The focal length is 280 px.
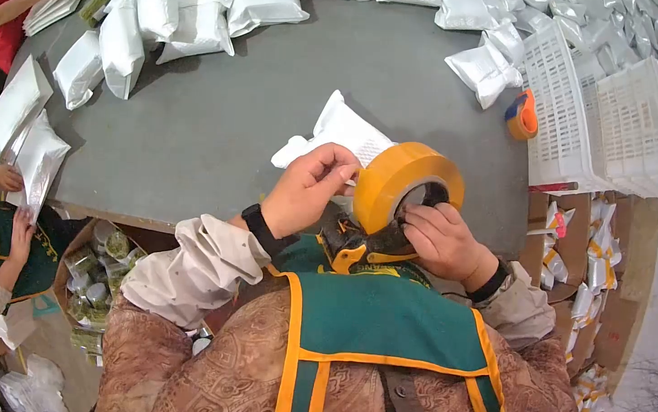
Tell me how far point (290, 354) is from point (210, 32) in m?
0.63

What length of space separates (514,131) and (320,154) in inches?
27.58

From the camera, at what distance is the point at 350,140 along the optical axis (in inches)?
20.85

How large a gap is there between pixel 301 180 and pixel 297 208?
0.03m

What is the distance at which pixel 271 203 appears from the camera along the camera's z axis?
29.7cm

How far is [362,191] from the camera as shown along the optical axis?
32.2 centimetres

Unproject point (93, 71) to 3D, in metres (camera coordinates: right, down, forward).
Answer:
(-0.601, -0.334, 0.453)

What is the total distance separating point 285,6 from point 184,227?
54.5cm

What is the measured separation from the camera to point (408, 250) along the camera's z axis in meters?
0.35

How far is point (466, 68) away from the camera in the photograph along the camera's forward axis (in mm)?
637

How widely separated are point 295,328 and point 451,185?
0.828 feet

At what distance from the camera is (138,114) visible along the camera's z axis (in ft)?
1.78

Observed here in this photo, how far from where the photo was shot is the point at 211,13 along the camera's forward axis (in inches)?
18.73

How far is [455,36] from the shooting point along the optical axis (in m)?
0.66

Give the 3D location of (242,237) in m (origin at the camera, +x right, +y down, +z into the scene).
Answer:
(-0.090, 0.034, 0.278)

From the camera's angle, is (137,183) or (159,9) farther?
(137,183)

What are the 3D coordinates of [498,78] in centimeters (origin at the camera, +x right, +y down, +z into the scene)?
(47.9, -33.9, 60.3)

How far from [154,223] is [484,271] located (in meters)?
0.67

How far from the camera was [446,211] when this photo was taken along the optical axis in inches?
12.72
